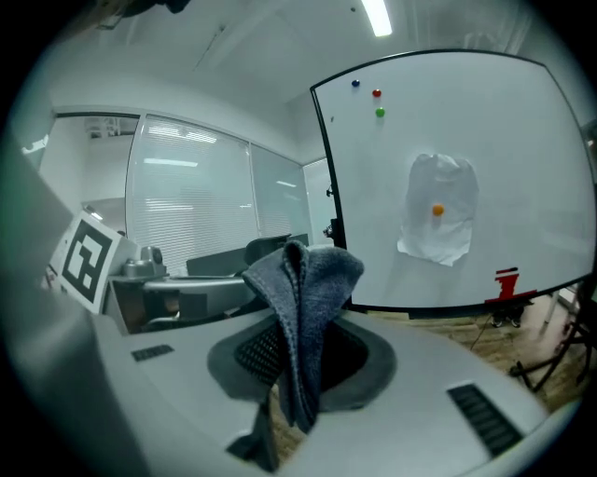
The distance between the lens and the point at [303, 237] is 2.5m.
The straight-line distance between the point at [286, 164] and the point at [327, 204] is 1.0m.
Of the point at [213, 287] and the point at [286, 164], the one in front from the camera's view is the point at [213, 287].
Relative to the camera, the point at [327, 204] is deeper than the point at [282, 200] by 0.4m.
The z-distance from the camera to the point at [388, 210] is 0.4m.
